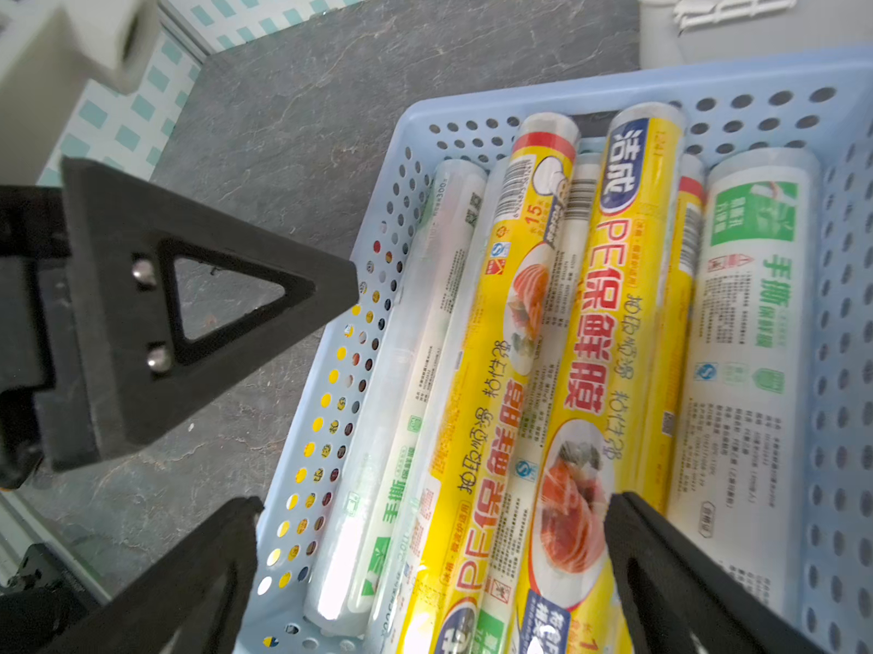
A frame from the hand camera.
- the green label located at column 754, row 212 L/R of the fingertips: right
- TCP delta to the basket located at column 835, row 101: 0.190 metres to the right, 0.096 metres up, 0.135 metres forward
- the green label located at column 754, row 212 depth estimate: 0.186 metres
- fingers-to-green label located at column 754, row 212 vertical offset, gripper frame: 0.049 metres up
